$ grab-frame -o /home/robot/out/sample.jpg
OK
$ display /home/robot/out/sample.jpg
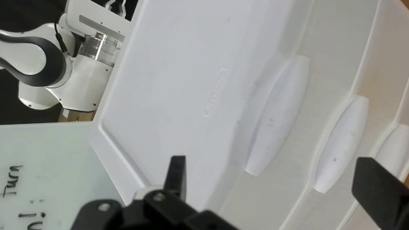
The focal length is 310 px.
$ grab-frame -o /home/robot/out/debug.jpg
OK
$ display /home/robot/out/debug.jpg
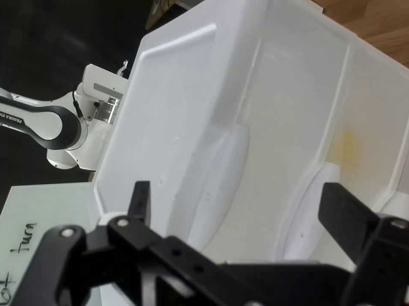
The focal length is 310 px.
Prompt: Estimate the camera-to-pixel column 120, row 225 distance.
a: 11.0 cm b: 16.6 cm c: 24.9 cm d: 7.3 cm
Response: a: 11.0 cm

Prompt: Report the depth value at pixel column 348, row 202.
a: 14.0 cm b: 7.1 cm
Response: a: 14.0 cm

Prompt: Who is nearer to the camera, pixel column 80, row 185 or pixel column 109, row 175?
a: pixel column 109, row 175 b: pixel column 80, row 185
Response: a: pixel column 109, row 175

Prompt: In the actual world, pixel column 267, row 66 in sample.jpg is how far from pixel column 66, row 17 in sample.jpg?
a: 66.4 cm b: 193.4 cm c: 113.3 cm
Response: a: 66.4 cm

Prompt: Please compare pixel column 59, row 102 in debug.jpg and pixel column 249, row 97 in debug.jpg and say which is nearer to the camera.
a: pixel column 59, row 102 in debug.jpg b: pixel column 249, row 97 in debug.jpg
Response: b: pixel column 249, row 97 in debug.jpg

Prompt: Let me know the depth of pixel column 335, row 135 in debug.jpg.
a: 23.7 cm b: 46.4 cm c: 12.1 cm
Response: a: 23.7 cm

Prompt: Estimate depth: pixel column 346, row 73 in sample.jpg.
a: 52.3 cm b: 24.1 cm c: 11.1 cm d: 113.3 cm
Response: b: 24.1 cm

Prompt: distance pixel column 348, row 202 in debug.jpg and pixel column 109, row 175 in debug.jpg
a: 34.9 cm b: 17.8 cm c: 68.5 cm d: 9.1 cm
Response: a: 34.9 cm

